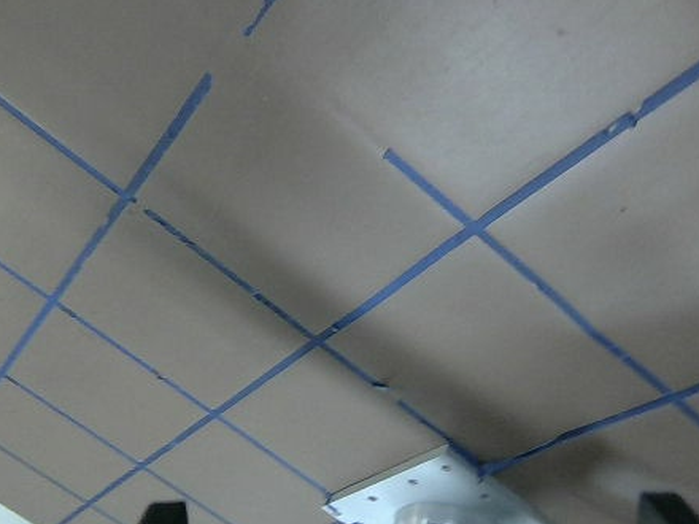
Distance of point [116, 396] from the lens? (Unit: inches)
38.6 in

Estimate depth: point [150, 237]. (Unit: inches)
29.3 in

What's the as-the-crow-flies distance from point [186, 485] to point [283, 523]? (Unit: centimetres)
15.3 cm

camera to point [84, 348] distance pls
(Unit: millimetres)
925 mm

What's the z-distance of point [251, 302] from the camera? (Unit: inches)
29.9 in

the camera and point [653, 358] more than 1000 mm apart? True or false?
False

